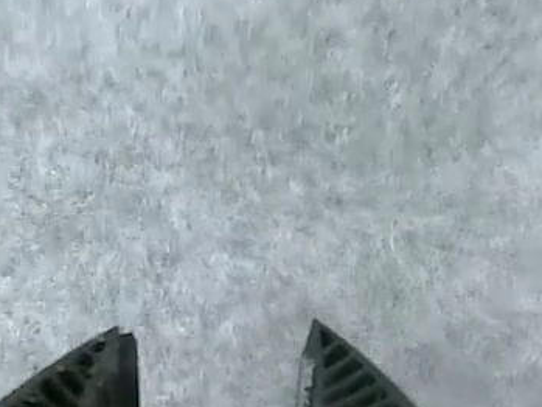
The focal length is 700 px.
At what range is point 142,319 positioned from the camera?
0.596 feet

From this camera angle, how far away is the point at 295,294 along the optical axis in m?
0.189

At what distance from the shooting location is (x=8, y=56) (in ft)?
0.581

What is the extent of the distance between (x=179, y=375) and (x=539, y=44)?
12.9 cm

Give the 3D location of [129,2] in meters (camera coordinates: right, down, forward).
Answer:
(-0.036, -0.051, 0.182)

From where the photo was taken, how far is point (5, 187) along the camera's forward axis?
0.580 feet

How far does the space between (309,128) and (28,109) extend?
0.240 feet

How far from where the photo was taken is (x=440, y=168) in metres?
0.195

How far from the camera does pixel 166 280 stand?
183 millimetres

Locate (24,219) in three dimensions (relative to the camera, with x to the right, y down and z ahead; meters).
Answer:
(-0.064, 0.004, 0.177)

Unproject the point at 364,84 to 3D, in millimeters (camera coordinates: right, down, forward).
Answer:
(24, -31, 192)

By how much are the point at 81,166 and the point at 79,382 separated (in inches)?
3.10

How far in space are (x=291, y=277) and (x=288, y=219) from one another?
0.015 metres

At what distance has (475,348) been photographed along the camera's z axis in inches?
7.81

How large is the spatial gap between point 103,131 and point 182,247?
0.037m

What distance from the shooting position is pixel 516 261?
0.199 metres

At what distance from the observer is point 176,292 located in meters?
0.183

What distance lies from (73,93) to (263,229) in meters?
0.061
